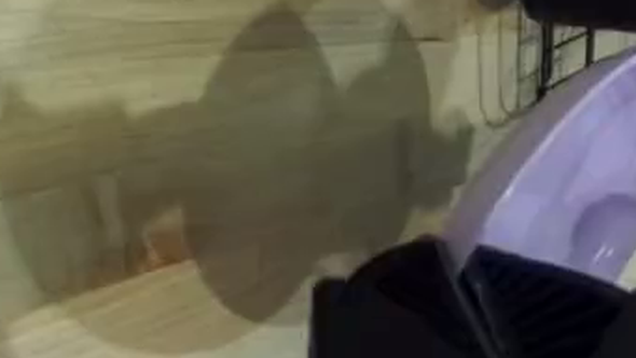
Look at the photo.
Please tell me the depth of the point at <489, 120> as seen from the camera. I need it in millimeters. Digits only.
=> 472
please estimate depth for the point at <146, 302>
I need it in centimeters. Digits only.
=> 29.5
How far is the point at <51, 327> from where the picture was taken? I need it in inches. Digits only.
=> 10.4
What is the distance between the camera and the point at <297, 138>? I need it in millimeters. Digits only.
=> 341
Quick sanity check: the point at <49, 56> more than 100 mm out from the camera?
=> Yes
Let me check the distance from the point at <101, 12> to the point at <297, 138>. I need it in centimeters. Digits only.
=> 12.1
